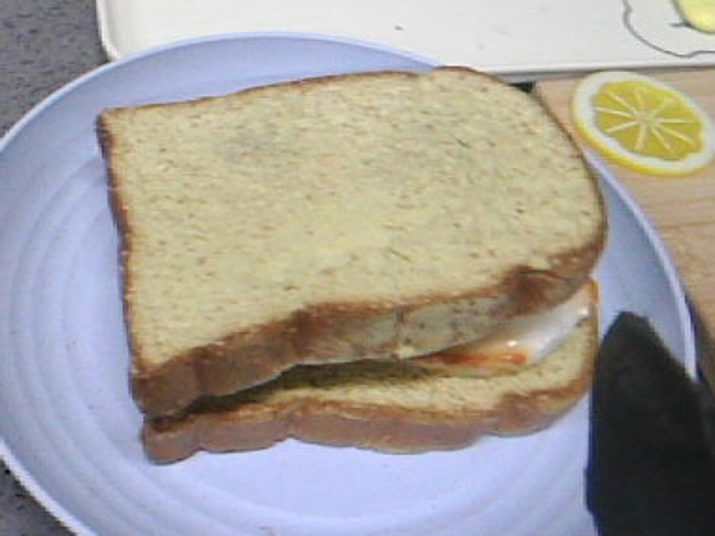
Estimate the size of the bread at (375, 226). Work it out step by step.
Physical span ≈ 13.6 cm
Opposite edges: (121, 265), (598, 192)
Span in pixels = √((598 − 121)² + (265 − 192)²) = 483 px
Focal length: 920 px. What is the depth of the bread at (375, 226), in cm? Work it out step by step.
Distance from the camera = focal length × physical span / span in pixels = 920 × 13.6 / 483 = 25.9 cm
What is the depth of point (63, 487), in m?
0.234
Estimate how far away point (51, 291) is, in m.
0.295
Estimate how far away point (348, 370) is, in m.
0.265
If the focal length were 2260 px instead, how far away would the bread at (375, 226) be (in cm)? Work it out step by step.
Distance from the camera = focal length × physical span / span in pixels = 2260 × 13.6 / 483 = 63.6 cm
